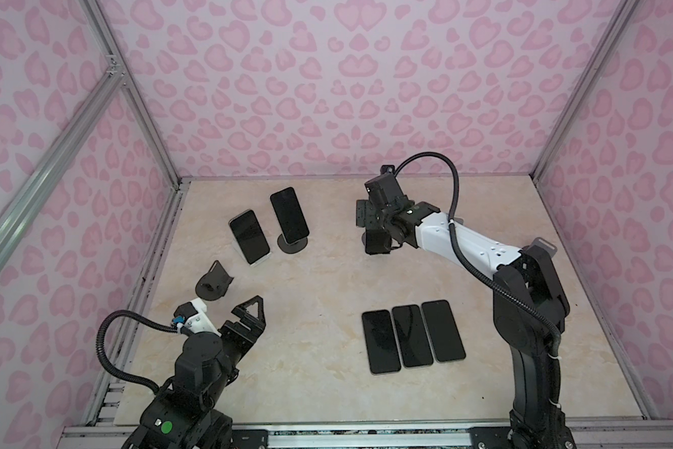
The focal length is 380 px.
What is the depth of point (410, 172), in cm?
126.7
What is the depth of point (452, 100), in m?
1.059
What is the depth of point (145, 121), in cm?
105.3
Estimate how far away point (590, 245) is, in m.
1.042
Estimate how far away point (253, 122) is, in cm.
110.0
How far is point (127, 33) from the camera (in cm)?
90.2
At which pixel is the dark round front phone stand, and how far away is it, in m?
(213, 285), 0.922 m
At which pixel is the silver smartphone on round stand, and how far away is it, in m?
(290, 216), 0.987 m
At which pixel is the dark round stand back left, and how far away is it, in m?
(290, 247), 1.050 m
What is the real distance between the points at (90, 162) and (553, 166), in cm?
129.4
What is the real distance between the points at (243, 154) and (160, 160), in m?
0.253
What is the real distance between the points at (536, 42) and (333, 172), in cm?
65.8
